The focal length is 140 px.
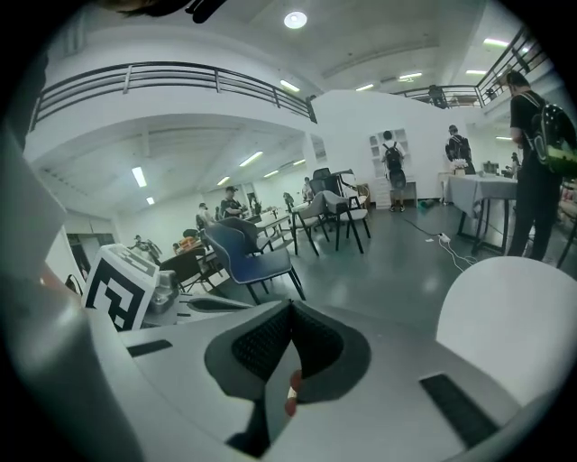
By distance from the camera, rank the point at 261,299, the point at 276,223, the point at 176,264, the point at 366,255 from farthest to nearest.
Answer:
1. the point at 276,223
2. the point at 366,255
3. the point at 261,299
4. the point at 176,264

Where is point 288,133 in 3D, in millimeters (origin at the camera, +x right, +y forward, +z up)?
(-6, 3143, 2630)

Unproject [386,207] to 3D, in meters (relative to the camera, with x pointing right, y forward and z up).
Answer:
(2.511, 3.038, 0.638)

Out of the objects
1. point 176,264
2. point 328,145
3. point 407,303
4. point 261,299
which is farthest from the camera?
point 328,145

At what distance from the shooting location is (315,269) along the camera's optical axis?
1.57 meters

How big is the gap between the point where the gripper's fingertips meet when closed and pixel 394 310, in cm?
114.6

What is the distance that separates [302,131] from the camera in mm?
3182

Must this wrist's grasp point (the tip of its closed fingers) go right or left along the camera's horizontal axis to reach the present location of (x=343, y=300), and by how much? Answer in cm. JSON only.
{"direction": "right", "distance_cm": 47.1}

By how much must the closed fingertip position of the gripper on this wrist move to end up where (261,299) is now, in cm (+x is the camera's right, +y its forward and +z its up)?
(-27.7, 120.5, -64.9)

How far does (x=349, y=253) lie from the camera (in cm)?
169.5

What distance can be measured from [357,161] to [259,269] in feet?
13.35

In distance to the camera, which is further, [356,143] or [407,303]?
[356,143]

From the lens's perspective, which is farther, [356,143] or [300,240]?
[356,143]

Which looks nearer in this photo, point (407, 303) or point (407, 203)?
point (407, 303)

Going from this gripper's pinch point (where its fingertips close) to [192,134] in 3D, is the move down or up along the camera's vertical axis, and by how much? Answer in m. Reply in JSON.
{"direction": "up", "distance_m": 2.087}

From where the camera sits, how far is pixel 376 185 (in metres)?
3.06

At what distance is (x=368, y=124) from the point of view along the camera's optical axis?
283.6 cm

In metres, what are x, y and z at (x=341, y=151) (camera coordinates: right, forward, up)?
(1.602, 3.661, 2.483)

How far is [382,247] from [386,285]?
720 mm

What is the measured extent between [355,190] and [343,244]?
5.384 ft

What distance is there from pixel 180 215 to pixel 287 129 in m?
5.54

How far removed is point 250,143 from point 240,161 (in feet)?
3.77

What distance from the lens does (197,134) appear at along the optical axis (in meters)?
2.20

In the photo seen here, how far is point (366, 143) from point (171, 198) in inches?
293.06

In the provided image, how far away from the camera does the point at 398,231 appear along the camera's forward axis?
5.978 ft

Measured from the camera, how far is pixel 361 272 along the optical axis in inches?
50.15

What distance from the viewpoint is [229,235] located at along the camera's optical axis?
1.15 meters
